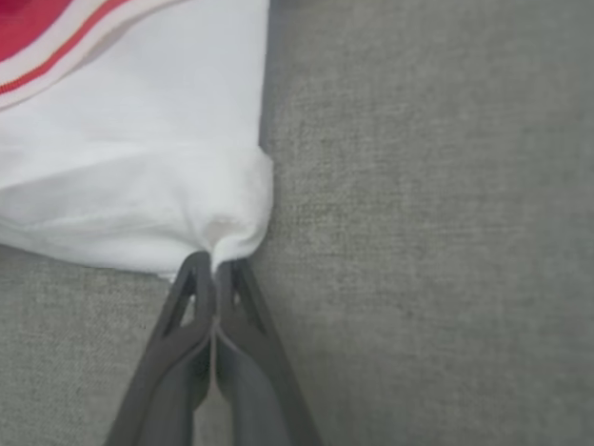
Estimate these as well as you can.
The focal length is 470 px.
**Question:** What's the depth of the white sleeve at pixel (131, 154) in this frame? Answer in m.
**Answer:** approximately 0.108 meters

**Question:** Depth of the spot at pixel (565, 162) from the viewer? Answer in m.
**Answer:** approximately 0.092 meters

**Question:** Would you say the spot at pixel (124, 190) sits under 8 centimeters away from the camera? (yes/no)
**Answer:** no

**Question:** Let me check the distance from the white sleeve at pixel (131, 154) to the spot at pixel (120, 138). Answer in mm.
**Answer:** approximately 8 millimeters

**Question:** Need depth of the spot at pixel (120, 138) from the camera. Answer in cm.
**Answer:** approximately 11.2 centimeters

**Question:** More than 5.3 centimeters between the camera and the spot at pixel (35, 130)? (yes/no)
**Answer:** yes

